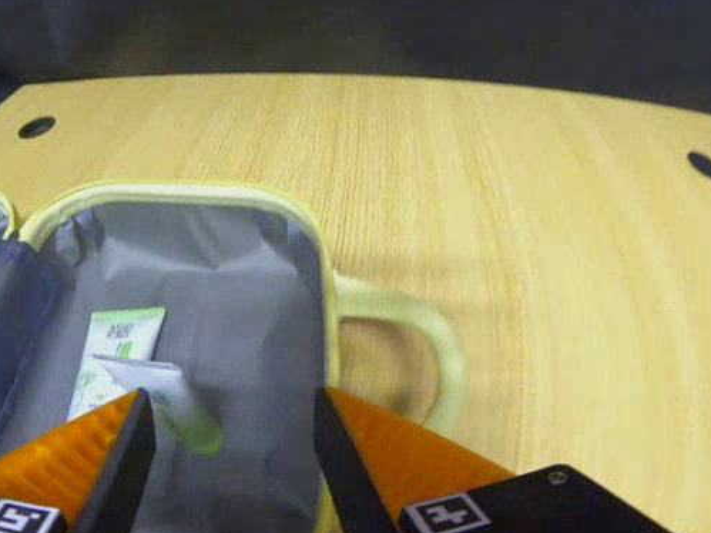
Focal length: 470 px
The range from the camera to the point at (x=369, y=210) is 37.9 cm.
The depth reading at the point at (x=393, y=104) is 48.8 cm.
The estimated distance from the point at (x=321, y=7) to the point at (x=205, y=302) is 40.2 cm.
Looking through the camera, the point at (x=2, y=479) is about 7.4 cm away.
